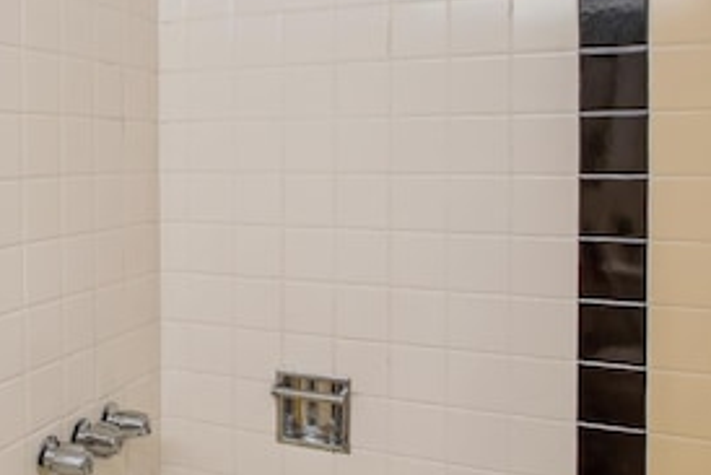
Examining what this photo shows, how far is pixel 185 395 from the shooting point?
1.70m

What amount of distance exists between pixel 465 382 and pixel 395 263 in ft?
0.82

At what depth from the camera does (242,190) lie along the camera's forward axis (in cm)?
161

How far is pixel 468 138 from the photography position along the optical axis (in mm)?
1497

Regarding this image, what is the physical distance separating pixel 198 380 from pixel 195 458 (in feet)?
0.57

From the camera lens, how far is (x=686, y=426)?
58.7 inches

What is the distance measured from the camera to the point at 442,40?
1.48m

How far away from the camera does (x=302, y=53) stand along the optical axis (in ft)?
5.06

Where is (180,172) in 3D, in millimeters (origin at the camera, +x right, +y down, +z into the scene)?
(-383, -140, 1629)

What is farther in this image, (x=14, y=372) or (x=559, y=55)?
(x=559, y=55)

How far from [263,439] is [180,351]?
252 millimetres

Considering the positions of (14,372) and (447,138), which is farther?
(447,138)

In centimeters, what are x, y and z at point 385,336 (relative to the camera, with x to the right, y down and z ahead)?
(5, 19, 159)

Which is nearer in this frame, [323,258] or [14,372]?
[14,372]

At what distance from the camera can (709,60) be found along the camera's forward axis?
54.8 inches

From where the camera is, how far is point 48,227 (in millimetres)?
1261

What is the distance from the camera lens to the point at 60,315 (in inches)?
51.8

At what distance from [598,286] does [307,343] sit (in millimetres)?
549

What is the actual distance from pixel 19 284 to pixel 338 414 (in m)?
0.71

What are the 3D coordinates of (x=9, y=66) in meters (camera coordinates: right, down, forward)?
(-0.56, -0.27, 1.13)

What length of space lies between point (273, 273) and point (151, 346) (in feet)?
1.05
